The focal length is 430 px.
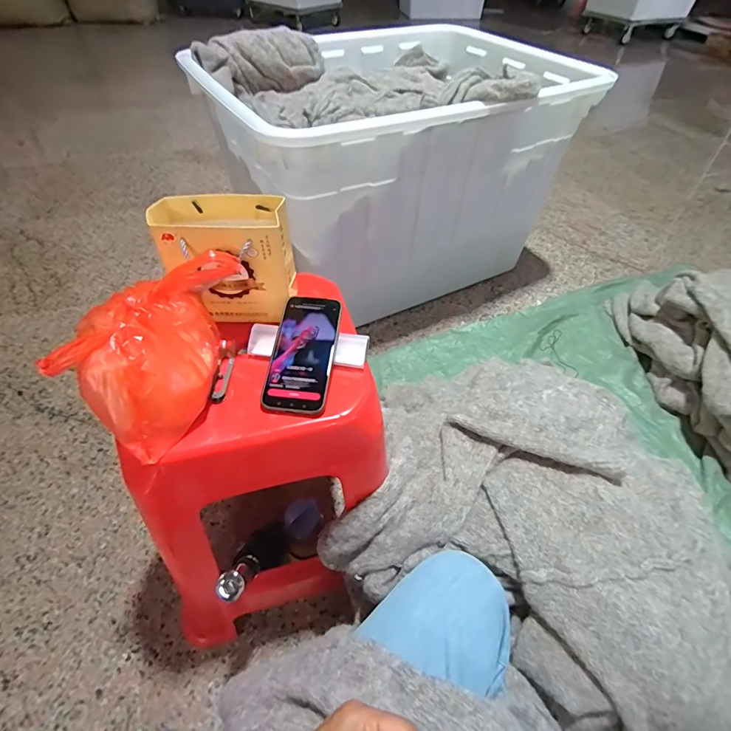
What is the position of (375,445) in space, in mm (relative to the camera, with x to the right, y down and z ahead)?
(13, 108, 575)

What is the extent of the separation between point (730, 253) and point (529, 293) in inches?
30.29

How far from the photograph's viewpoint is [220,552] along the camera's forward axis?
2.715 ft

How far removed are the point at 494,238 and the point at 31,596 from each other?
1.37 meters

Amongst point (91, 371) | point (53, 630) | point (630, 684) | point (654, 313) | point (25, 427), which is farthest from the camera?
point (654, 313)

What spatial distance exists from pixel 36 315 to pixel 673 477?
5.450 ft

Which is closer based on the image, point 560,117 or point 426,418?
point 426,418

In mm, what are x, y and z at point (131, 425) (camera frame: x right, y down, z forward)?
(-235, 61, 428)

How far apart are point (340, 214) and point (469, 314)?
568 mm

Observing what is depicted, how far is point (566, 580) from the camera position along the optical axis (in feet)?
1.76

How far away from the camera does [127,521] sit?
0.88m

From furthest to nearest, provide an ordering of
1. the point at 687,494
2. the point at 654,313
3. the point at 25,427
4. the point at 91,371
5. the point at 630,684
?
the point at 654,313, the point at 25,427, the point at 687,494, the point at 630,684, the point at 91,371

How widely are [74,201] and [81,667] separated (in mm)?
1628

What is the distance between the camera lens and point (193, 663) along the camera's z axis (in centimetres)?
72.2

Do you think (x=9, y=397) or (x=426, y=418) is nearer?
(x=426, y=418)

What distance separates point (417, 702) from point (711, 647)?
408 mm

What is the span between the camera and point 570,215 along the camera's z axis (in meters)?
1.68

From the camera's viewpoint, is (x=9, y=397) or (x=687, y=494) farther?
(x=9, y=397)

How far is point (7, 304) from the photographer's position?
1280mm

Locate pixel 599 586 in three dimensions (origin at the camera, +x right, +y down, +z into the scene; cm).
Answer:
(29.1, 27.5, 53.0)

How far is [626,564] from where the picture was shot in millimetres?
557

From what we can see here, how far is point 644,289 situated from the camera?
50.12 inches

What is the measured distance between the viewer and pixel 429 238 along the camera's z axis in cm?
112.8
